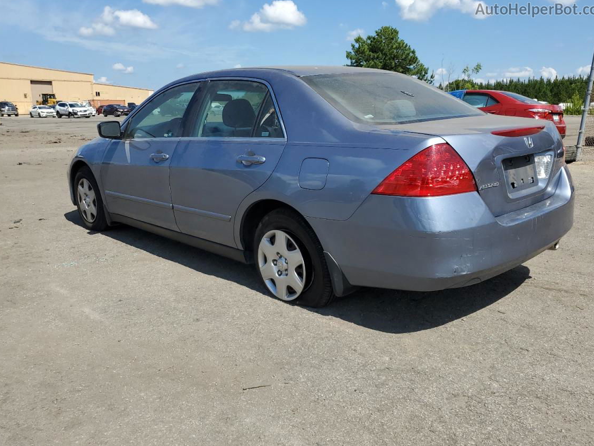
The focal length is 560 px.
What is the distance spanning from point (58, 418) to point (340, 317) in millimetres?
1713

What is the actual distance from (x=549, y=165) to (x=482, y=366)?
58.8 inches

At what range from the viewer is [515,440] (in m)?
2.26

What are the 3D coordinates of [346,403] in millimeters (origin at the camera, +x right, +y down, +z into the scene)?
(229, 836, 2583)

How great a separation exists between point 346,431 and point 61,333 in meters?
1.99

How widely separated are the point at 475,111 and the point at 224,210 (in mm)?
1980

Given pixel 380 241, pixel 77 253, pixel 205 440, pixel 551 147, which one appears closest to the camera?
pixel 205 440

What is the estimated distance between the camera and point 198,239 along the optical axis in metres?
4.44

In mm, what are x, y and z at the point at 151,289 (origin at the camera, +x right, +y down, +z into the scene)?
(-1082, 498, 4176)

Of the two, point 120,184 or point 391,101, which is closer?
point 391,101

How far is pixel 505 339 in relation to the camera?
3.16 metres

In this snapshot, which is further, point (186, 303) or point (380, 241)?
point (186, 303)

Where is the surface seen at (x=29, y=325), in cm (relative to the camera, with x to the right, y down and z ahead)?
(-171, 65, 360)

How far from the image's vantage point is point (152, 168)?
4.77 metres

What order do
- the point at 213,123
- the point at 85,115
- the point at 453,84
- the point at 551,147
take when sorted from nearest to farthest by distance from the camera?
the point at 551,147 → the point at 213,123 → the point at 453,84 → the point at 85,115

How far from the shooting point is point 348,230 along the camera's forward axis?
3.18m

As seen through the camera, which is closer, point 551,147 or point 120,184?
point 551,147

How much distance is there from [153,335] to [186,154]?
1.60 metres

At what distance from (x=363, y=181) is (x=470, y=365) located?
1.13 meters

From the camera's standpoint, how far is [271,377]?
285 cm

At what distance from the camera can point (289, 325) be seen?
3.46 m

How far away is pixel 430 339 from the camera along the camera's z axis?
3.21m

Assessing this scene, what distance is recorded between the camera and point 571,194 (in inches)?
147
